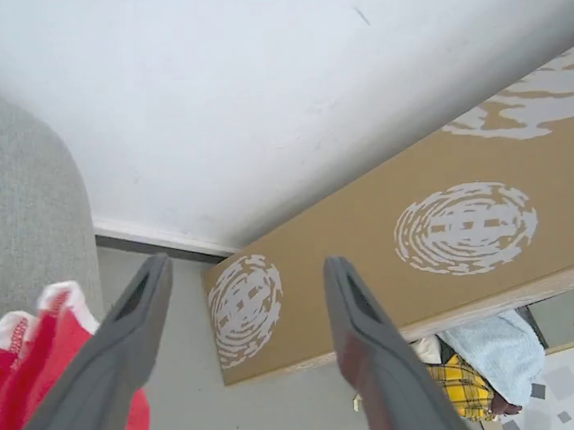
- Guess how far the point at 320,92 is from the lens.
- The camera is 53.1 cm from the point at 320,92.
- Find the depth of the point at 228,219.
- That's 75.6 cm.
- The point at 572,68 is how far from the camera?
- Depth: 50.1 cm.
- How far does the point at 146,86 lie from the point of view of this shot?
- 43.7 cm from the camera.
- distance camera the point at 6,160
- Roughly 28.4 cm.
